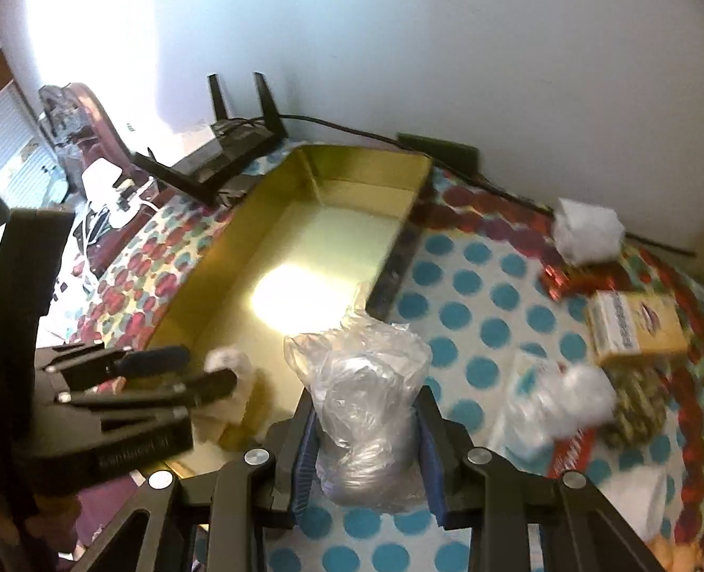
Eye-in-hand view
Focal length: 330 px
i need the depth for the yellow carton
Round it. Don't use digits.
sixteen centimetres
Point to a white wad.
<586, 231>
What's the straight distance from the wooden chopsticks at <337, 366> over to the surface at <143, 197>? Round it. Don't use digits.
not in frame
